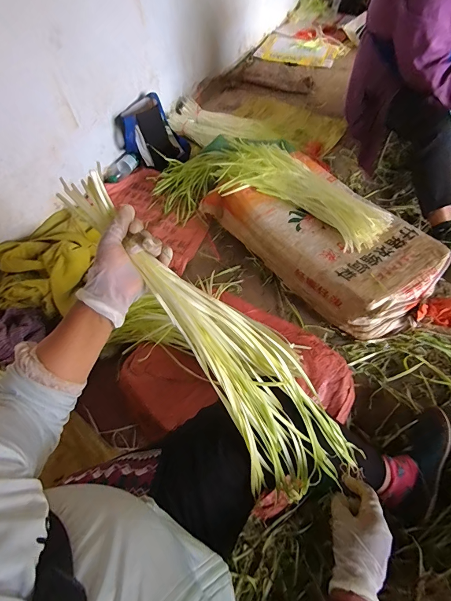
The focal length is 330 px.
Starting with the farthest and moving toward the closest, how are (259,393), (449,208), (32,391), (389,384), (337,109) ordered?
(337,109), (449,208), (389,384), (259,393), (32,391)

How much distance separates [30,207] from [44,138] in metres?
0.23

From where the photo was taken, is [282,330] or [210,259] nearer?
[282,330]

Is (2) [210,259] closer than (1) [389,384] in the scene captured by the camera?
No

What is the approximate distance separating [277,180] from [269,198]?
6.0 centimetres

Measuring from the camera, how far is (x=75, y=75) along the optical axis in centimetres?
109.6

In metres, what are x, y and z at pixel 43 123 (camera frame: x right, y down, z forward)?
(-0.575, -0.560, 1.040)

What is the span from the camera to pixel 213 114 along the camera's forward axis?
152.2cm

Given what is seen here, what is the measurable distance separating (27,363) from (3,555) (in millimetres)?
246

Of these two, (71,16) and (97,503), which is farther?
(71,16)

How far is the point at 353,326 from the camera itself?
2.896 ft

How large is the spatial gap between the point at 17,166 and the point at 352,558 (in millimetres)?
1233

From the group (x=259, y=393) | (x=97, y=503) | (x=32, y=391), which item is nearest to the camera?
(x=97, y=503)

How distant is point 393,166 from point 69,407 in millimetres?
1439

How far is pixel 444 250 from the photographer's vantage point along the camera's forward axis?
2.820 feet

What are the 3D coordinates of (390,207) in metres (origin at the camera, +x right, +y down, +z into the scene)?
(0.602, -0.342, 1.202)

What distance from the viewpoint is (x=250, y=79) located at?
5.888 feet

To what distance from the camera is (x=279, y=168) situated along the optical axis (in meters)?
1.01

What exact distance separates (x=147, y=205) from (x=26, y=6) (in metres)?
0.62

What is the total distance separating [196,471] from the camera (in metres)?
0.48

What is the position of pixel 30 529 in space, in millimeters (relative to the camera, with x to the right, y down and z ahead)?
(-122, 144, 206)

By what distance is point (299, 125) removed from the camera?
5.084ft

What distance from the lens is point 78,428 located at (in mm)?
716
